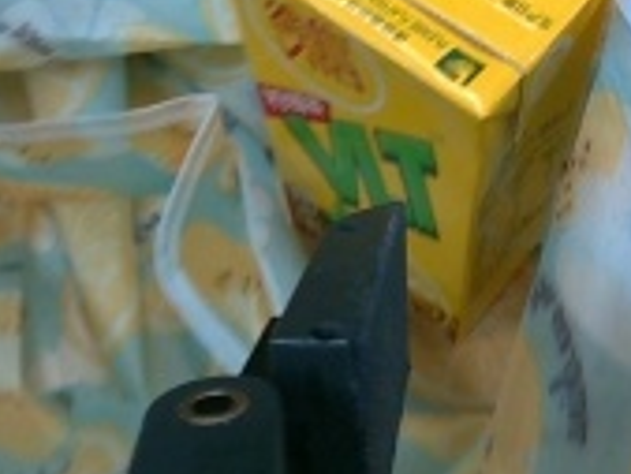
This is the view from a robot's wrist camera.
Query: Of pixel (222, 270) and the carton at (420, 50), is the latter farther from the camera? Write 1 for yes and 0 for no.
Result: 0
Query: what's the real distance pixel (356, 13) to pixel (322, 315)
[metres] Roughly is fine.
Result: 0.08 m
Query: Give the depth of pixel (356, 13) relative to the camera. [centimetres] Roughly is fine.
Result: 14 cm
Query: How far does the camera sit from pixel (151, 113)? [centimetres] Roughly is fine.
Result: 24 cm
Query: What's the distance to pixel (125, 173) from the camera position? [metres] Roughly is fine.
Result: 0.25 m
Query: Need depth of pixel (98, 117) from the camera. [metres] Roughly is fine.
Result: 0.25 m
